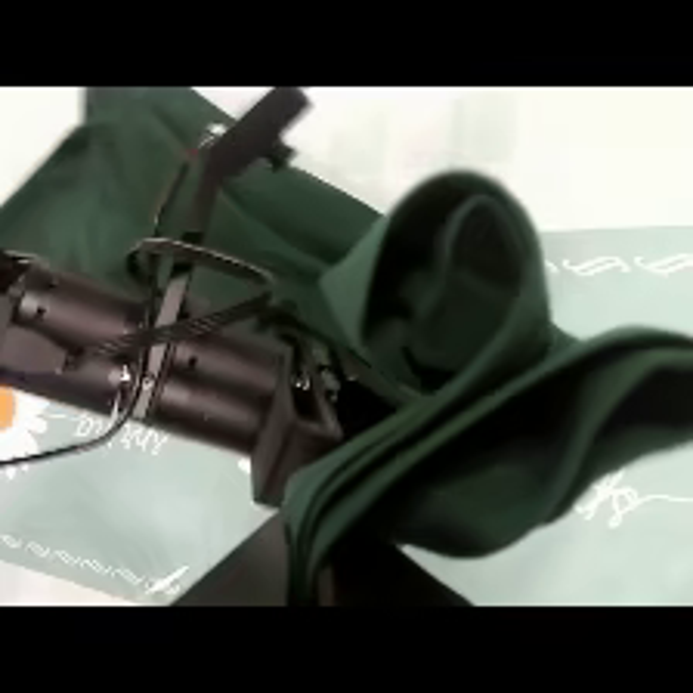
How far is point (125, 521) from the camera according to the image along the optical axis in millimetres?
554

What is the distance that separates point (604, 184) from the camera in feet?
1.222

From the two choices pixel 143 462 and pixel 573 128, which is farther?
pixel 143 462

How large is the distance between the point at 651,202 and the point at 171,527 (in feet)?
1.245

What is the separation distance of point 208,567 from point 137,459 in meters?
0.101

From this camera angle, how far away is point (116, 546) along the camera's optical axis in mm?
560

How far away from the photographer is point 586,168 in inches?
14.85

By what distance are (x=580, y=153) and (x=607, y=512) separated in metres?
0.193

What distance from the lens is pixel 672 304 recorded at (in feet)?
1.181

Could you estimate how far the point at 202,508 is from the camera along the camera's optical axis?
51.5 centimetres

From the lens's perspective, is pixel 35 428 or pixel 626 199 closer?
pixel 626 199

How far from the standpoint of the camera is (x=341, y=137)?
1.474 feet

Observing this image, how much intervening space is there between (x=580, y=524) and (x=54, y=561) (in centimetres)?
42.1

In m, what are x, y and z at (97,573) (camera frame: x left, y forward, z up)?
(0.164, 0.571, -0.152)

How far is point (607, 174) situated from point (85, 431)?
16.59 inches

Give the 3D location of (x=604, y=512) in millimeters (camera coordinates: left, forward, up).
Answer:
(-165, 385, -69)

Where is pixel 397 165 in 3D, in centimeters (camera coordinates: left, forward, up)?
(-5.9, 43.1, 13.4)

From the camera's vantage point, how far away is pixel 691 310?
0.355m

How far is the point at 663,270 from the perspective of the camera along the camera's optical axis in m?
0.362

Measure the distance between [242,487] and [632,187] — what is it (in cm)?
30.3

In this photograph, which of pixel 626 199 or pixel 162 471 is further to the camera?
pixel 162 471
